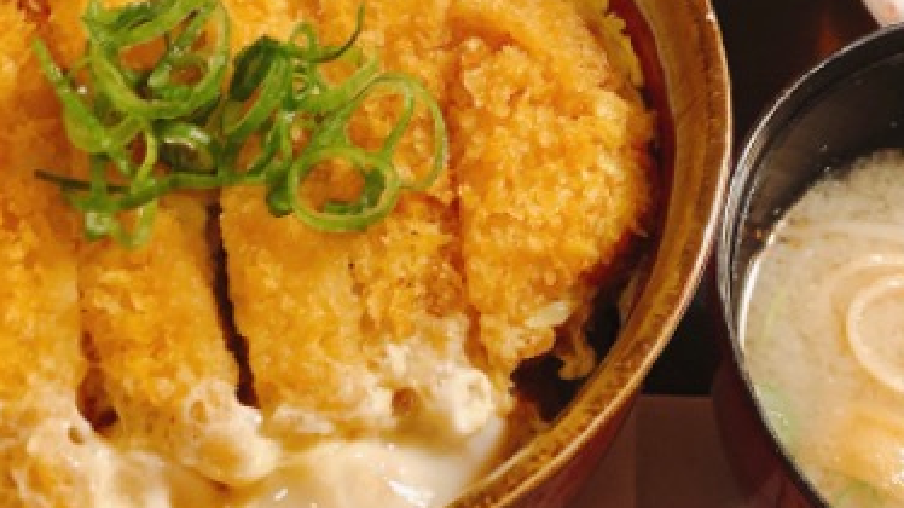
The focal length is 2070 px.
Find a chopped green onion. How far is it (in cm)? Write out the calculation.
Position in the image: (223, 114)
Endpoints: (49, 81), (441, 148)
Size in the image = sqrt((441 - 49)^2 + (148 - 81)^2) = 398 px
Real size: about 5.8 cm
Depth = focal length * real size / size in the image = 2070 * 5.8 / 398 = 30.2 cm
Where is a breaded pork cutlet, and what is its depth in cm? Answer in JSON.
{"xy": [146, 325], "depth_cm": 28.9}
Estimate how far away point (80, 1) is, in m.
0.318
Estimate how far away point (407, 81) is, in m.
0.312
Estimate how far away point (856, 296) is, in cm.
33.9
